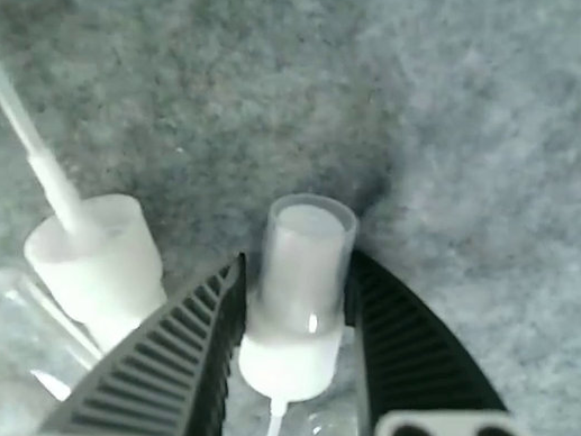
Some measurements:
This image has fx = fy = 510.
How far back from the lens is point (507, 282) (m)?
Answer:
0.127 meters
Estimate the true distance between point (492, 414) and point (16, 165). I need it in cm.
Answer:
10.5 centimeters
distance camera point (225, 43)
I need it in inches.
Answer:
3.9 inches
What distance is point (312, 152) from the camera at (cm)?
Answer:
11.1 centimeters
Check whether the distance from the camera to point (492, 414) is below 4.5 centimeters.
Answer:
Nope
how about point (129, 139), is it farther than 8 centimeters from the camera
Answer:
Yep
